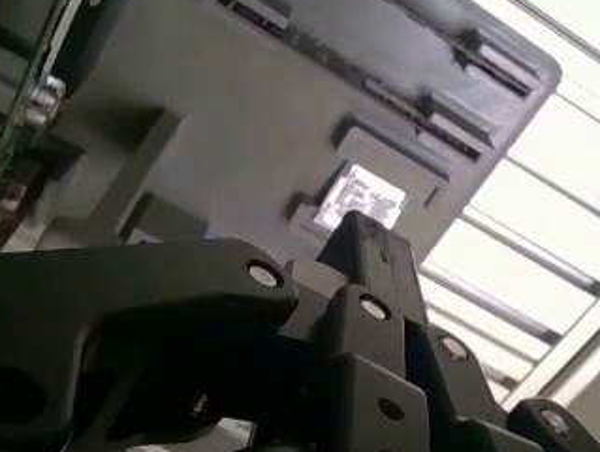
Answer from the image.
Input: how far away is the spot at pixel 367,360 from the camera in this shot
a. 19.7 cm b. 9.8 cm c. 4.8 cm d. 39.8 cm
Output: b. 9.8 cm
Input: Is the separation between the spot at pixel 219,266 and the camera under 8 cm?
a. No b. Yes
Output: a. No
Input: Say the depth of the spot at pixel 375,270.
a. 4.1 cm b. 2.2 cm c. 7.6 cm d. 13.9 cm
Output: d. 13.9 cm
